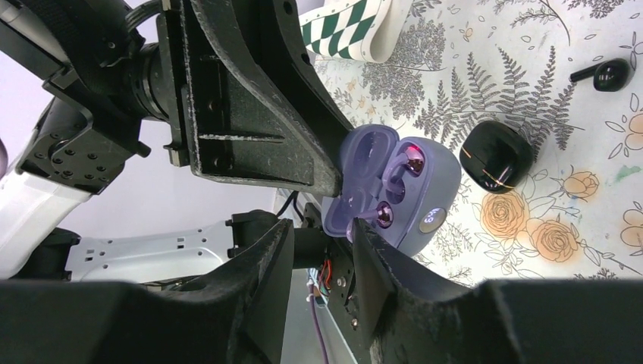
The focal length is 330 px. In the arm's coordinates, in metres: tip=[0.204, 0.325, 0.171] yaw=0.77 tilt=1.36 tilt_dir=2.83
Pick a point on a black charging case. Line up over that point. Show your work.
Black charging case: at (497, 152)
Spot straight below the gripper: (552, 228)
Gap right in the picture ≈ -0.017 m
Gap up in the picture ≈ 0.054 m
Picture right, in the arm's axes = (cos(yaw), sin(yaw)) = (cos(0.77), sin(0.77)) = (0.718, 0.696)
Picture up, in the arm's axes = (-sin(yaw), cos(yaw)) = (-0.696, 0.718)
Move = gap right × picture right + gap up × picture up = -0.017 × (0.718, 0.696) + 0.054 × (-0.696, 0.718) = (-0.050, 0.027) m
Goal = tip + move = (0.204, 0.325) + (-0.050, 0.027) = (0.154, 0.352) m
Length of the move = √((-0.050)² + 0.027²) = 0.057 m
Lined up already (within 0.02 m)? 0.057 ≥ 0.02, so no
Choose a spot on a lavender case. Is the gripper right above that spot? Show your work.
Lavender case: at (371, 145)
Spot straight below the gripper: (552, 228)
Gap right in the picture ≈ 0.012 m (measured parallel to the ground, though from here the point appears left of the landing spot)
Gap up in the picture ≈ 0.037 m
Picture right, in the arm's axes = (cos(yaw), sin(yaw)) = (cos(0.77), sin(0.77)) = (0.718, 0.696)
Picture up, in the arm's axes = (-sin(yaw), cos(yaw)) = (-0.696, 0.718)
Move = gap right × picture right + gap up × picture up = 0.012 × (0.718, 0.696) + 0.037 × (-0.696, 0.718) = (-0.017, 0.035) m
Goal = tip + move = (0.204, 0.325) + (-0.017, 0.035) = (0.187, 0.360) m
Length of the move = √((-0.017)² + 0.035²) = 0.039 m
Lined up (within 0.02 m)? 0.039 ≥ 0.02, so no
